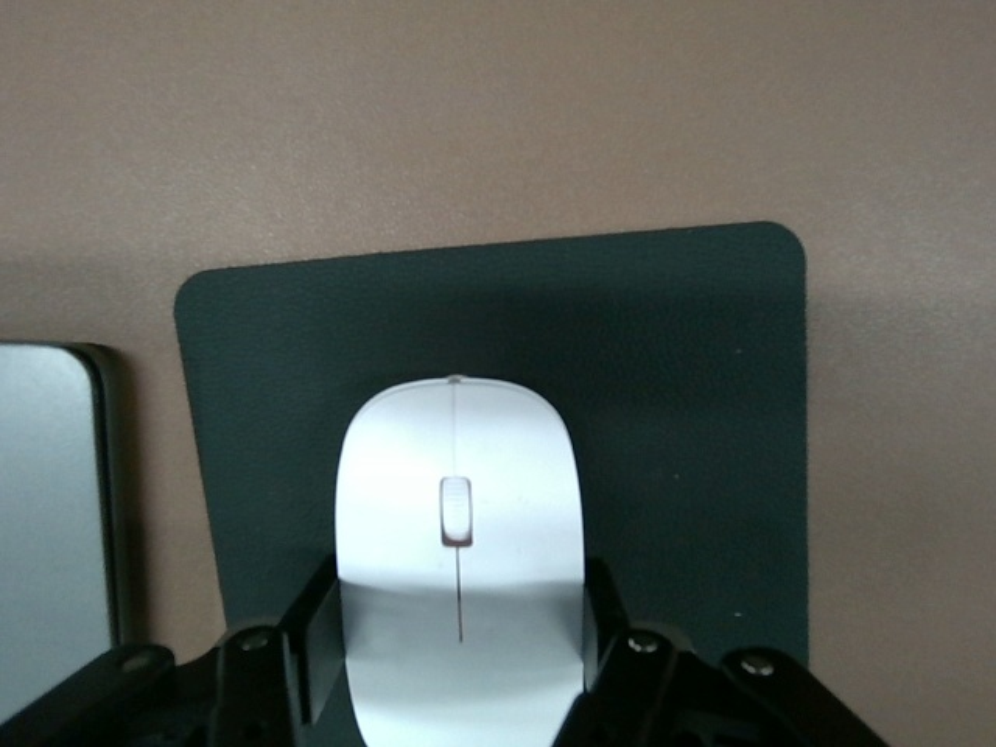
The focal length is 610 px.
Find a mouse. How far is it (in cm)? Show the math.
Pixel: (461, 528)
Edge pixels: (336, 561), (582, 561)
Size in the image = 582 - 336 = 246 px
True size: about 5.7 cm
Depth = focal length * true size / size in the image = 610 * 5.7 / 246 = 14.1 cm
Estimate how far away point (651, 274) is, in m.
0.155
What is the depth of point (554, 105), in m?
0.149
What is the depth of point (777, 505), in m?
0.164
